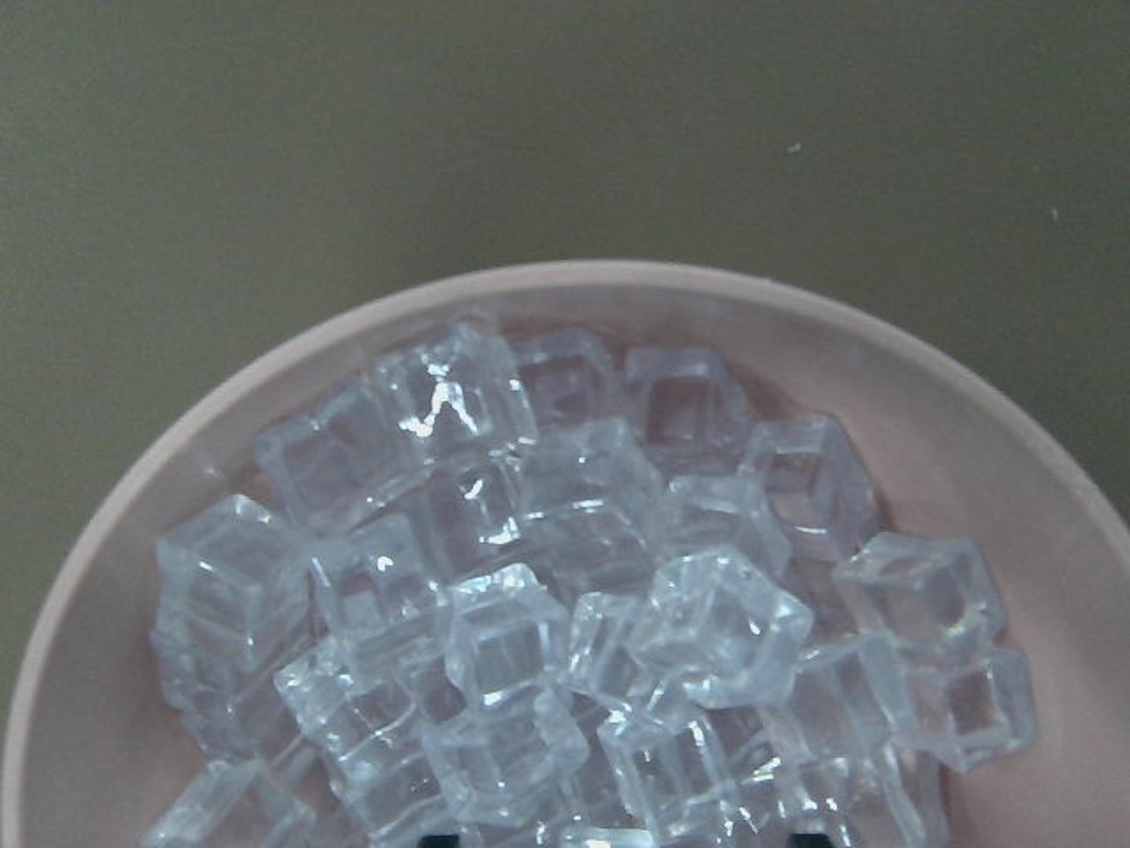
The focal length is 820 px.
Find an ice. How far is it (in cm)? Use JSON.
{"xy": [719, 622], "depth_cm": 15.9}
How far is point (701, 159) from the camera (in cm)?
21.4
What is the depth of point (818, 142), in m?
0.212
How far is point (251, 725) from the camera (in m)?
0.167
